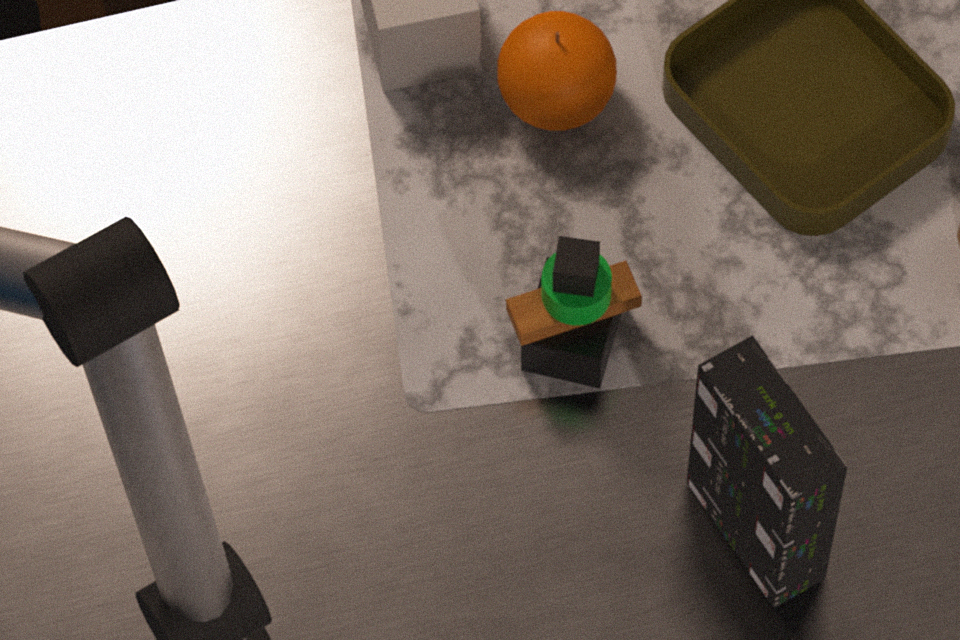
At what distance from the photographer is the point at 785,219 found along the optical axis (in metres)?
2.249

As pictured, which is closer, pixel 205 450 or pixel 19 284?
pixel 19 284

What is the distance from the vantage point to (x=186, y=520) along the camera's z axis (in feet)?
6.242

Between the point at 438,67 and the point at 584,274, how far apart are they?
0.796ft

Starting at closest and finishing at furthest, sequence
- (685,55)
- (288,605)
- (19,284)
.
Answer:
(19,284) < (288,605) < (685,55)

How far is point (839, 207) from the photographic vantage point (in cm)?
223.0

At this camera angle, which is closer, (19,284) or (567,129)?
(19,284)

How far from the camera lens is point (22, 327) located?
223.2 centimetres

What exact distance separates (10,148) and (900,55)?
60.0 centimetres

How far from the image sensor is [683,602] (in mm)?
2137

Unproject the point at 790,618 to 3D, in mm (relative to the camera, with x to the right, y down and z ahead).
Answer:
(193, 186, 2131)

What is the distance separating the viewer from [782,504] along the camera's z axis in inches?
79.18

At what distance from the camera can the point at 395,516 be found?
2.166 meters

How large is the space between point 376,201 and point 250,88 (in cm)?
12.3

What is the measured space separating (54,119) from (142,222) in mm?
102

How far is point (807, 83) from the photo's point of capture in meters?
2.306

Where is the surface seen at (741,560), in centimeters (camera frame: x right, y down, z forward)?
(16.4, 15.1, 214.8)
